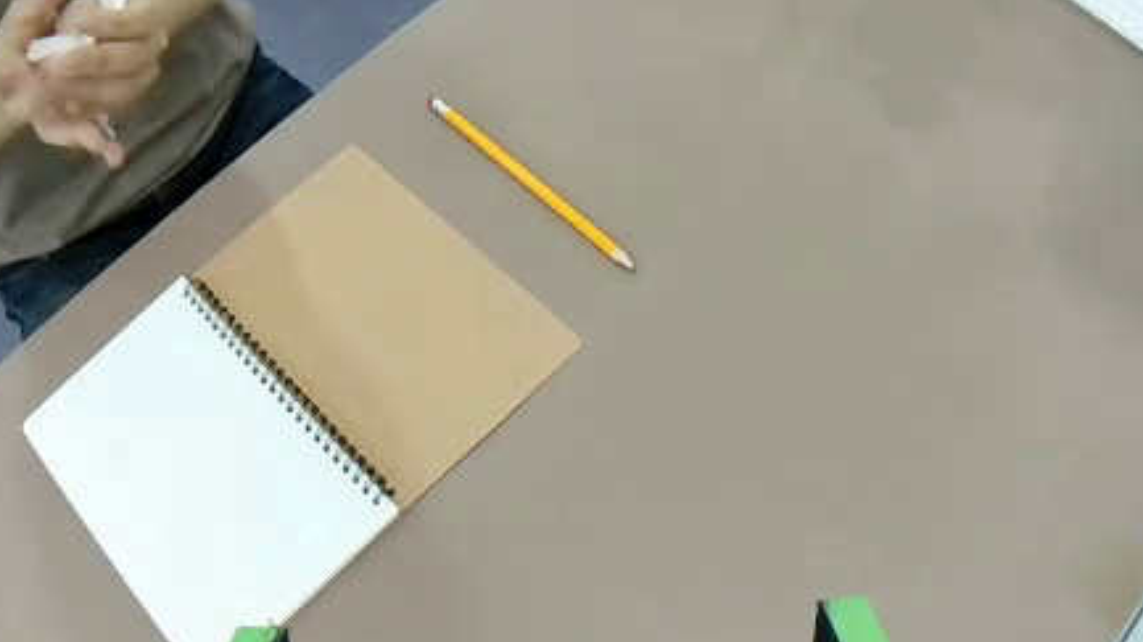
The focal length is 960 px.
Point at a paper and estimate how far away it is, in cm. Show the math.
Location: (376, 305)
Edges: (304, 388), (468, 243)
Size in the image = sqrt((468 - 304)**2 + (388 - 243)**2) = 219 px
Physical size ~ 12.9 cm
Distance from the camera = focal length * physical size / size in the image = 960 * 12.9 / 219 = 56.5 cm
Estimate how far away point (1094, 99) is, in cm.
54.5
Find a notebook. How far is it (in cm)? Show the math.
Location: (304, 384)
Edges: (112, 559), (460, 239)
Size in the image = sqrt((460 - 112)**2 + (559 - 239)**2) = 473 px
Physical size ~ 27.8 cm
Distance from the camera = focal length * physical size / size in the image = 960 * 27.8 / 473 = 56.4 cm
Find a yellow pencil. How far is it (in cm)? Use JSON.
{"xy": [481, 141], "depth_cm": 59.4}
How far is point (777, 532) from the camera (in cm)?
46.6
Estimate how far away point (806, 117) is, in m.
0.57
